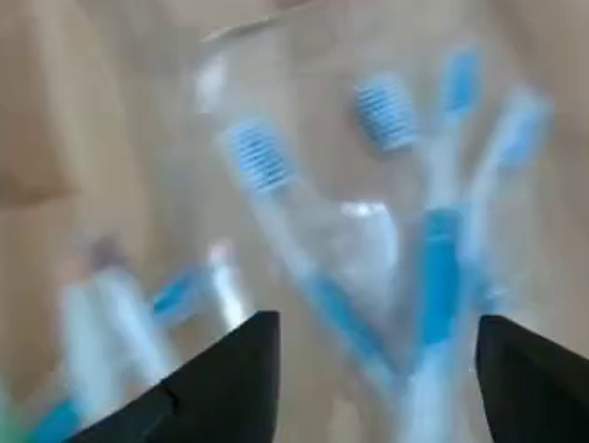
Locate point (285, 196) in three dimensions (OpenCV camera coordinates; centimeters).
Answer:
(-0.3, -1.0, 23.6)

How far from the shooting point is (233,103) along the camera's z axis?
0.244 metres

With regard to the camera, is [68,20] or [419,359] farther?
[68,20]

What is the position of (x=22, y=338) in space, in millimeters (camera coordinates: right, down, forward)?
(-104, 45, 229)

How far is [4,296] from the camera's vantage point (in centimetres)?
23.1

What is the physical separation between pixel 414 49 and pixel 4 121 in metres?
0.171

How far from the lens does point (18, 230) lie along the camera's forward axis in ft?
0.772

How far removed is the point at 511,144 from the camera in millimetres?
241

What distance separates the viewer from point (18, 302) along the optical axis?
23.1 cm

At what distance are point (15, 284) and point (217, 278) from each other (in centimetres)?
7.8

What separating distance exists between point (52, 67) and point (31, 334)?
0.108 metres

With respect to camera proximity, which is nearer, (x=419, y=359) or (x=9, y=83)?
(x=419, y=359)

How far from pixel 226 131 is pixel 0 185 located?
92 millimetres

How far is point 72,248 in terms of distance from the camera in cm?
23.4

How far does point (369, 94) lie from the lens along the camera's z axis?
0.241 metres

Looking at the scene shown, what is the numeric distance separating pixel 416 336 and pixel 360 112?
9.4 cm

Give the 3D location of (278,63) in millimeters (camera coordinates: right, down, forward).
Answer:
(-6, -66, 247)

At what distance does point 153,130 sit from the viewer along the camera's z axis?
242 millimetres

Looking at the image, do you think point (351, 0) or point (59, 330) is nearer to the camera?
point (59, 330)

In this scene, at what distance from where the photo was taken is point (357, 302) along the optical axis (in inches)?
9.02

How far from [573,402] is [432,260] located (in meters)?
0.160
